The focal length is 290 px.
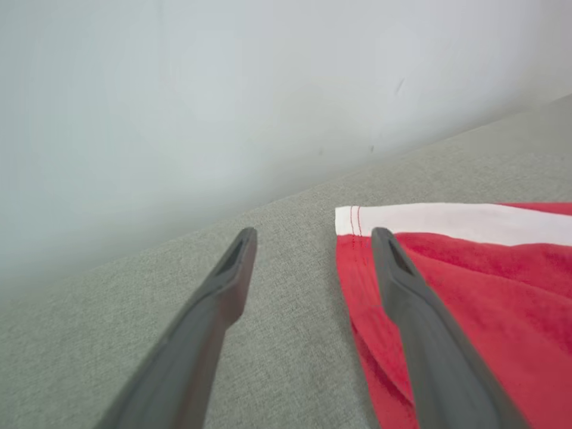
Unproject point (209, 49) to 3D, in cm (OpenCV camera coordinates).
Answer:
(-6.6, -14.1, 24.8)

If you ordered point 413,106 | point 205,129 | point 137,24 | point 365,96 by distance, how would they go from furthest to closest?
point 413,106
point 365,96
point 205,129
point 137,24

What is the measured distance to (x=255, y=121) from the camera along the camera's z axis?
310 millimetres

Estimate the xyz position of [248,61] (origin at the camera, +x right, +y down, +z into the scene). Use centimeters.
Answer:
(-3.4, -14.1, 26.6)

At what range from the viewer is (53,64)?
0.215 metres

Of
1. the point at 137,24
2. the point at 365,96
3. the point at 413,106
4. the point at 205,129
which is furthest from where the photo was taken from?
the point at 413,106

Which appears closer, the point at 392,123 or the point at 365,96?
the point at 365,96

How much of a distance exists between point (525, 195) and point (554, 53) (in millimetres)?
417

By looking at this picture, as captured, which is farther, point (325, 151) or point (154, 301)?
point (325, 151)

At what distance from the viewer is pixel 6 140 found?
0.235 metres

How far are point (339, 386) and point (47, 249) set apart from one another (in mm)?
327

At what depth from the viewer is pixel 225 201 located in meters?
0.365

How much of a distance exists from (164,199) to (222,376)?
224 mm

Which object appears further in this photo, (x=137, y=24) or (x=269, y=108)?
(x=269, y=108)

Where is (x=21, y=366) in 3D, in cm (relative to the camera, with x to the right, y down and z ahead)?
(-16.1, 9.3, 18.2)

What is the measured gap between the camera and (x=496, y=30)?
1.156 ft

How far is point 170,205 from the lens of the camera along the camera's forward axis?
0.339m

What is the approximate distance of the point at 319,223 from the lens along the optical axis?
0.768 ft

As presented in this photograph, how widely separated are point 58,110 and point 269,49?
0.598ft

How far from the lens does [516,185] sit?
23.5 centimetres

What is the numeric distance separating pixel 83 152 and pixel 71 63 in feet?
0.249

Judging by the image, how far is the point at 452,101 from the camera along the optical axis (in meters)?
0.410

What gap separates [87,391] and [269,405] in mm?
102
